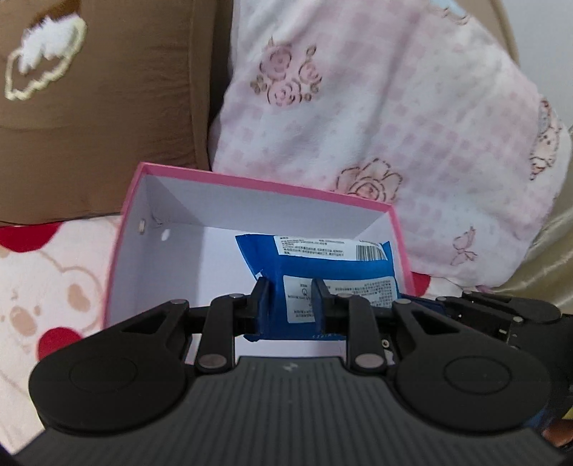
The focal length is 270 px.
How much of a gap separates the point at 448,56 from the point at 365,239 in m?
0.234

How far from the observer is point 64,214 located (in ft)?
0.732

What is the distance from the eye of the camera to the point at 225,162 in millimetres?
275

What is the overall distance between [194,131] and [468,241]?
0.386 m

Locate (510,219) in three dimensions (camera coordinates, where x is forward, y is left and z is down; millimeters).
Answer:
(321, -357, -4)

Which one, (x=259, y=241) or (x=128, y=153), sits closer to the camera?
(x=259, y=241)

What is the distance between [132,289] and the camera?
0.199m

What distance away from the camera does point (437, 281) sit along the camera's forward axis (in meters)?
0.383

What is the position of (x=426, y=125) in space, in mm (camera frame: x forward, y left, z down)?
(244, -146, -103)

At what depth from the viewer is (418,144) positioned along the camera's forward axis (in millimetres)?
259

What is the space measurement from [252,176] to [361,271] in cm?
16.3

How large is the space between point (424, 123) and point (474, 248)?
224mm

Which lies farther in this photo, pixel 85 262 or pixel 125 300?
pixel 85 262

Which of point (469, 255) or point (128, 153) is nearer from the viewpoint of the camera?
point (128, 153)

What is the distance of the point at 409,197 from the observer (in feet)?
0.999

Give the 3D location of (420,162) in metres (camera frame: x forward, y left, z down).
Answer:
(0.274, -0.150, -0.068)

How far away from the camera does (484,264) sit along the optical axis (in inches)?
14.03

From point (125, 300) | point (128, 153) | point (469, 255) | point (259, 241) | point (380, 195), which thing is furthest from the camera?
point (469, 255)

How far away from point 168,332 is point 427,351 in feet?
0.232

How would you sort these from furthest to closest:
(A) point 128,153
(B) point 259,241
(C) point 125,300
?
(A) point 128,153 → (C) point 125,300 → (B) point 259,241

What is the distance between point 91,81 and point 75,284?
0.654 feet

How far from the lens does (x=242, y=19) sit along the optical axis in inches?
7.66

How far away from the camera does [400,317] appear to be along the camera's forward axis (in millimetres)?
78
